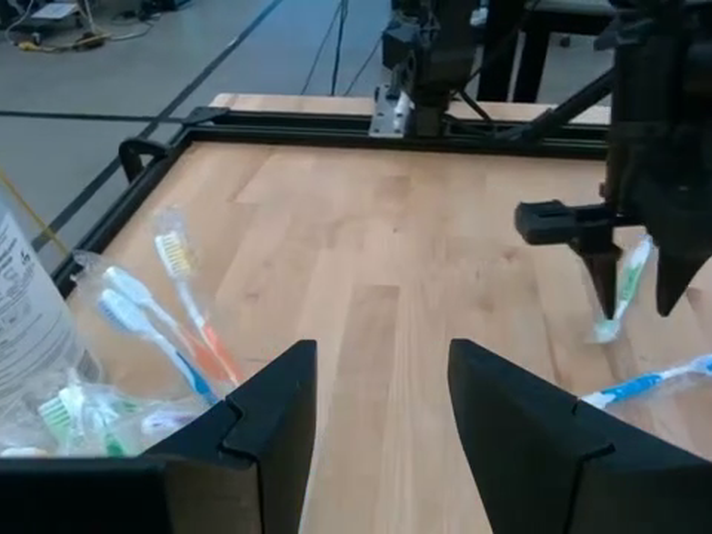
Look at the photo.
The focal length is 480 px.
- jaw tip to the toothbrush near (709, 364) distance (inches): 16.8
